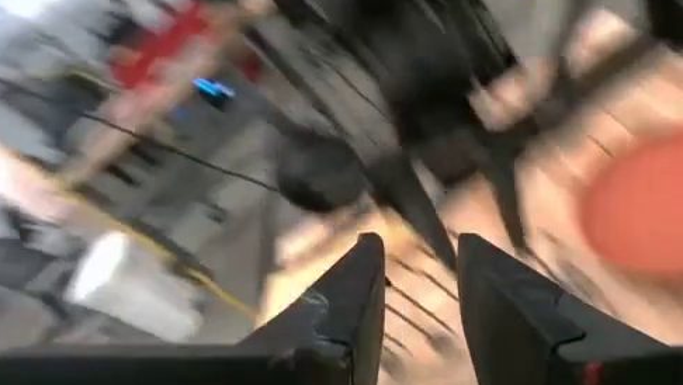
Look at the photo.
**If you measured straight from the spot at pixel (603, 25) to the spot at pixel (152, 325) with a ruler, what would you get?
(a) 219.5 inches
(b) 48.1 inches
(c) 102.8 inches**
(c) 102.8 inches

**Give me the depth of the spot at pixel (152, 325).
(a) 103.3 inches
(b) 178.0 inches
(c) 59.9 inches
(d) 306.9 inches**
(a) 103.3 inches

**How far away from the viewer does the spot at pixel (595, 259) sit?
(a) 5.8 inches
(b) 8.7 inches
(c) 19.5 inches
(d) 13.0 inches**
(c) 19.5 inches

**How far off is the spot at pixel (297, 184) from whoever took this picture?
(a) 11.3 inches
(b) 7.1 inches**
(a) 11.3 inches

**What's the 3D distance the spot at pixel (99, 253) to the spot at pixel (595, 259)?
(a) 971.1 inches
(b) 108.8 inches
(c) 225.7 inches
(d) 468.2 inches**
(b) 108.8 inches

